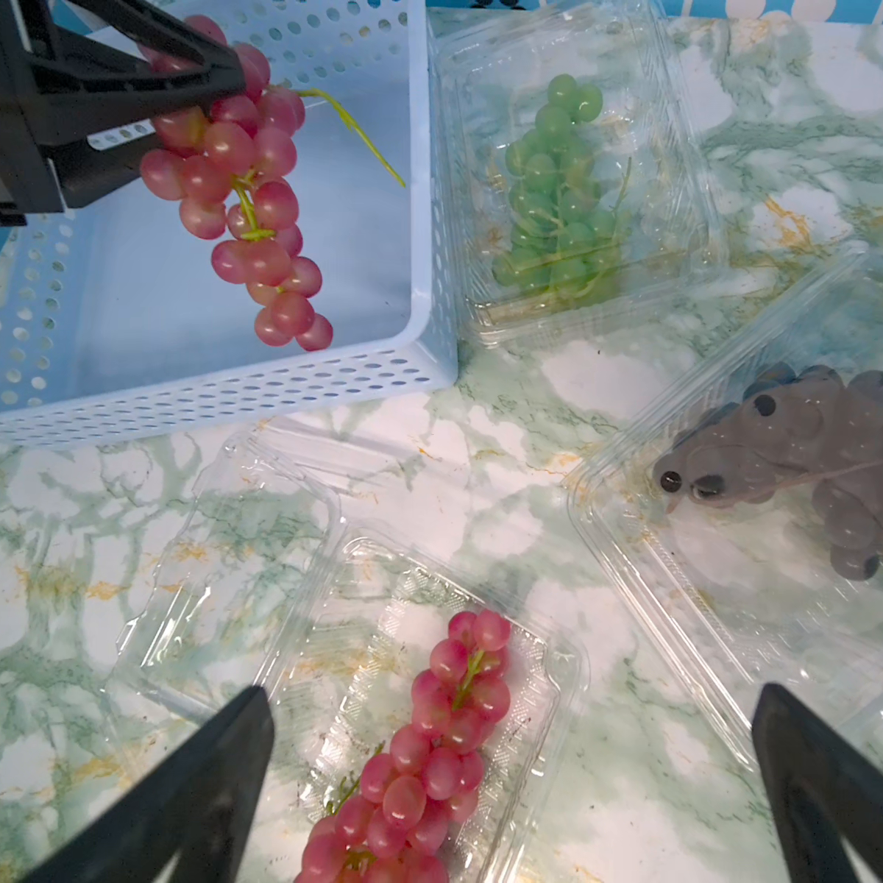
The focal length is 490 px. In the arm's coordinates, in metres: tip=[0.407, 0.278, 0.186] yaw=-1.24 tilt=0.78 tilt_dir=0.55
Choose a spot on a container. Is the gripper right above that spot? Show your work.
Container: pixel (739, 596)
Spot straight below the gripper: (568, 640)
Gap right in the picture ≈ 0.084 m
Gap up in the picture ≈ 0.022 m
Picture right, in the arm's axes = (cos(yaw), sin(yaw)) = (cos(-1.24), sin(-1.24)) = (0.325, -0.946)
Picture up, in the arm's axes = (-sin(yaw), cos(yaw)) = (0.946, 0.325)
Move = gap right * picture right + gap up * picture up = 0.084 * (0.325, -0.946) + 0.022 * (0.946, 0.325) = (0.048, -0.072) m
Target = tip + move = (0.407, 0.278) + (0.048, -0.072) = (0.455, 0.206) m
Length of the move = sqrt(0.048^2 + (-0.072)^2) = 0.087 m
Lined up (within 0.02 m)? 0.087 >= 0.02, so no
